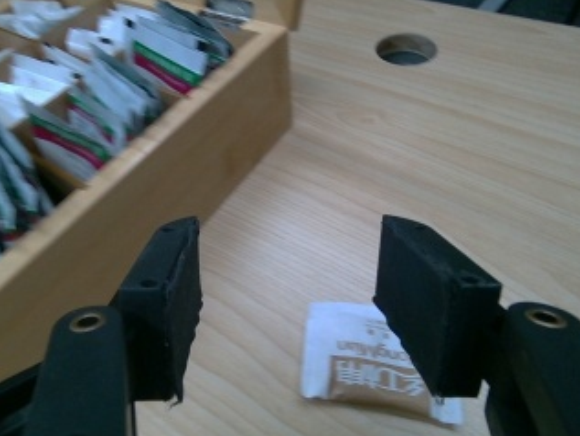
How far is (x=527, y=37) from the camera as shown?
0.343 meters

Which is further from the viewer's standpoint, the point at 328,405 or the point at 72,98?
the point at 72,98

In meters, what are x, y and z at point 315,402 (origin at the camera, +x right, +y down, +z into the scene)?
(0.011, 0.084, 0.182)

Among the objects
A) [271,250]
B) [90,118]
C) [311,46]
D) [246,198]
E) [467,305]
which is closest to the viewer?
[467,305]

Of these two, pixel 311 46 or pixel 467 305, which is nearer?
pixel 467 305

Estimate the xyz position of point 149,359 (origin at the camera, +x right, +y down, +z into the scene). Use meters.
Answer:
(-0.026, 0.026, 0.070)

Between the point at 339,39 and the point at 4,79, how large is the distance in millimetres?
266

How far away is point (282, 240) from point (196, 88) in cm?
9.7

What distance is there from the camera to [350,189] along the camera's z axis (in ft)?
0.837

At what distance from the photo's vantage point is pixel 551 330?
0.065 metres

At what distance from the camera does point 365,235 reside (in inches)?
9.23

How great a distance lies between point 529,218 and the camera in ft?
0.777

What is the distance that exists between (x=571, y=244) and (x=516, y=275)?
0.038 m

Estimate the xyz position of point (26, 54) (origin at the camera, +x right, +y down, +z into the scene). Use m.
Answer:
(-0.174, -0.109, 0.247)

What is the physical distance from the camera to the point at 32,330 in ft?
0.522

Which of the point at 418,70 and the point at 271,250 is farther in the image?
the point at 418,70

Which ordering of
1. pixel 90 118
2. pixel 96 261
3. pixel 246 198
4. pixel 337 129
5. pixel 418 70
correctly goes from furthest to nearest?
pixel 418 70
pixel 337 129
pixel 246 198
pixel 90 118
pixel 96 261

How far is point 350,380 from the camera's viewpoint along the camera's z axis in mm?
183

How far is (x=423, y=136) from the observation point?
28.0 centimetres

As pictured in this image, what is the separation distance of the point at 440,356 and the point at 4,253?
0.514 ft

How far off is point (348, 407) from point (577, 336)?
0.443ft

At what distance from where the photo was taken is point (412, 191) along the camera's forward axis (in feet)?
0.826

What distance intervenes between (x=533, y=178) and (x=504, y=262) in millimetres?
68
